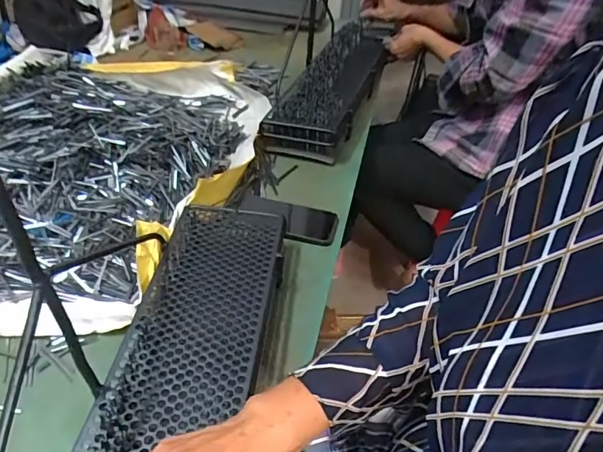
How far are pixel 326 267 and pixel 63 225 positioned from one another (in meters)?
0.405

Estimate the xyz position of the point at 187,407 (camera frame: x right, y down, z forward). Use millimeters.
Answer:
(-107, 170, 395)

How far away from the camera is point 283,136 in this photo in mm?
875

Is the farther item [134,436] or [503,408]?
[134,436]

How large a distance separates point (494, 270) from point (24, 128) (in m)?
0.773

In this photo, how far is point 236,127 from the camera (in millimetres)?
945

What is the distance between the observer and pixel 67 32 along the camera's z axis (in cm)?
121.9

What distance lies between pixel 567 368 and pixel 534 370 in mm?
19

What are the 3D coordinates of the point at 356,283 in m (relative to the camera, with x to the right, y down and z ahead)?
(0.183, 0.199, 1.519)

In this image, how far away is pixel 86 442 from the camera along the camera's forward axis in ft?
1.182

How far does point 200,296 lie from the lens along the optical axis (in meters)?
0.496

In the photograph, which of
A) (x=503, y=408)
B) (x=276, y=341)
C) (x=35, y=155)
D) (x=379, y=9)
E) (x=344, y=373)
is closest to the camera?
(x=503, y=408)

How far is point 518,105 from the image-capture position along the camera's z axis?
940 mm

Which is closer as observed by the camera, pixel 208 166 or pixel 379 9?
pixel 208 166

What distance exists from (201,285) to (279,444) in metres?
0.247

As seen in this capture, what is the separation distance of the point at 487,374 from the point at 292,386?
5.36 inches

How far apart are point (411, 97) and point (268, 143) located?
1381 millimetres

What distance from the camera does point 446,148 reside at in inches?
39.49

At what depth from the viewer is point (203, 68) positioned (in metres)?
1.062

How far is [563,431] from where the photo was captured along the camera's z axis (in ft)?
0.774

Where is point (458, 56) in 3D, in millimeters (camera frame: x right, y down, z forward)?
(321, -349, 980)

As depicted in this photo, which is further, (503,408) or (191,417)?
(191,417)

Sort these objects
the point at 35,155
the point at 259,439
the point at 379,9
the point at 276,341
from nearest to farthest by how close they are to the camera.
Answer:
the point at 259,439 → the point at 276,341 → the point at 35,155 → the point at 379,9
